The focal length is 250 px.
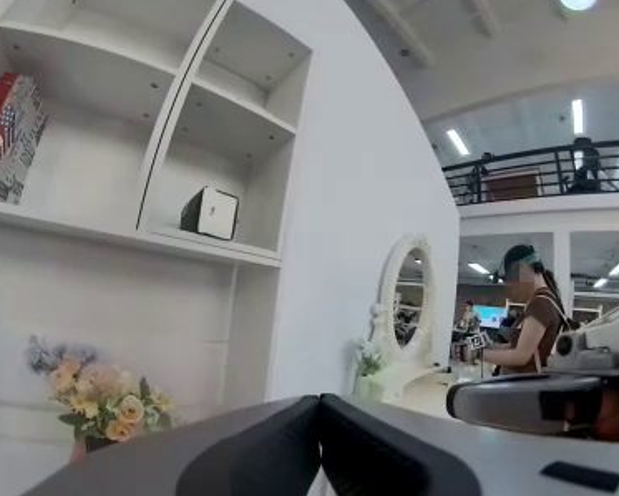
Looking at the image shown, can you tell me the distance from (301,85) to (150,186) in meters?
0.489

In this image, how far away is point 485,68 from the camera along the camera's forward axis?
3455mm

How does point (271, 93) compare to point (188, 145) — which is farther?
point (271, 93)

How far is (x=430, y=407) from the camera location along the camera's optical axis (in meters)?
0.929

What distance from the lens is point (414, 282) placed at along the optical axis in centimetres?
143.2

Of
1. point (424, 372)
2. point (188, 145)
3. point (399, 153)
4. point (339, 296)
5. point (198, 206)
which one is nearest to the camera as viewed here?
point (198, 206)

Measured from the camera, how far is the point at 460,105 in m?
3.827

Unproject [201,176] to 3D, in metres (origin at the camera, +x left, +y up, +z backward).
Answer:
(0.304, 0.206, -0.679)

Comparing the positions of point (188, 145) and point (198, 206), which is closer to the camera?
point (198, 206)

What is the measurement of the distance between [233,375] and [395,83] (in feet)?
6.051

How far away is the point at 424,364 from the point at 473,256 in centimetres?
452.7

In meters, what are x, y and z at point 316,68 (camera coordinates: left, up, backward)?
(-0.015, 0.512, -0.644)

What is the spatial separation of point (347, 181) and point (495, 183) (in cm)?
411.1

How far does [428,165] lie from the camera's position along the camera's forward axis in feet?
5.512

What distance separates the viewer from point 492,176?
3.790m

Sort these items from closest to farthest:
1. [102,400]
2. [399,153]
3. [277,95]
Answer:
[102,400] < [277,95] < [399,153]

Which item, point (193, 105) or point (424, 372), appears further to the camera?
point (424, 372)

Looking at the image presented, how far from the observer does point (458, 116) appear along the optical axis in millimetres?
4128

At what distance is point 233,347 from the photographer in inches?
26.14

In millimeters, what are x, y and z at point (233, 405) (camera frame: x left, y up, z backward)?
(221, -440, -608)

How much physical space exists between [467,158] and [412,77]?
2.054m

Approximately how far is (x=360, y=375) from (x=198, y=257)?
0.809 m

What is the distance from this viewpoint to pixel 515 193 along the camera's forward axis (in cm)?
342.0
